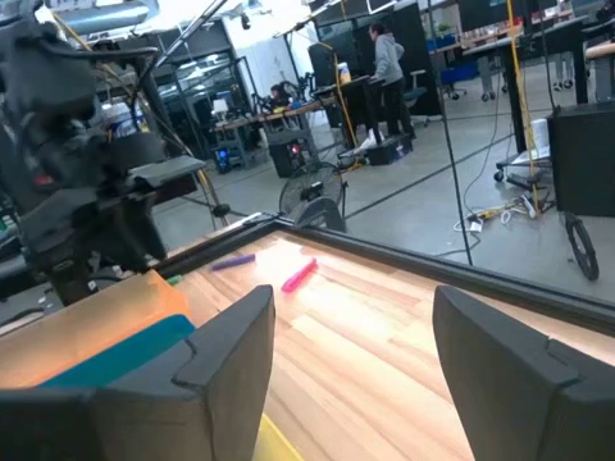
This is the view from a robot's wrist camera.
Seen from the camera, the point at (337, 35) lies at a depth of 14.4 feet.
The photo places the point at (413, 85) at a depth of 14.3 feet.
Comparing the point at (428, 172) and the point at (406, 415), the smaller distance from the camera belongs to the point at (406, 415).
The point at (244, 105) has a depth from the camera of 17.1 feet.
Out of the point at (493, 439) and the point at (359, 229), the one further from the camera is the point at (359, 229).
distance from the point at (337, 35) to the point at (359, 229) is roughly 8.2 feet
